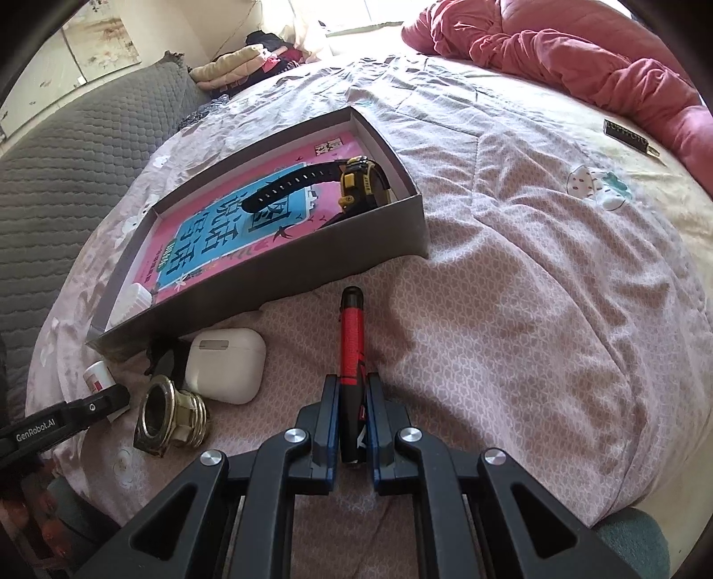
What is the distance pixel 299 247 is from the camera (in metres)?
0.13

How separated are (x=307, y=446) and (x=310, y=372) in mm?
61

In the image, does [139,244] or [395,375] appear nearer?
[395,375]

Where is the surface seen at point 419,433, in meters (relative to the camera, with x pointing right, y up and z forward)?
(0.021, -0.038, 0.079)

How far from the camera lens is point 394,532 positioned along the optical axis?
82 mm

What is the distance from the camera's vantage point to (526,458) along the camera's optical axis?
0.08 m

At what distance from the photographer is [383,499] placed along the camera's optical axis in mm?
89

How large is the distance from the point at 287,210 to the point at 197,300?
10.4 cm

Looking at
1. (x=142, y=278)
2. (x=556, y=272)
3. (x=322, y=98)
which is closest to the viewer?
(x=556, y=272)

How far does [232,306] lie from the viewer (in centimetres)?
15.9

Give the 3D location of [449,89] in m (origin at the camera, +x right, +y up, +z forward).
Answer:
(0.161, 0.374, 0.325)

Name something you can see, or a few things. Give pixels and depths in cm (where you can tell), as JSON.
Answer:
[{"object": "brass ring fitting", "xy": [170, 414]}, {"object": "box wall", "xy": [311, 267], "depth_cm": 14.5}, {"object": "yellow-faced watch", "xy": [356, 182], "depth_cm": 12.6}]

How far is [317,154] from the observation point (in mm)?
256

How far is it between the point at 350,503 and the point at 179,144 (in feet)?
3.26

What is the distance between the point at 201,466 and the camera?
6.1cm

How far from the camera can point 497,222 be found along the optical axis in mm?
141

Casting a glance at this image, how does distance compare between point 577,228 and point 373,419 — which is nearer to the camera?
point 373,419

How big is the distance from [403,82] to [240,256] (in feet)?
1.54
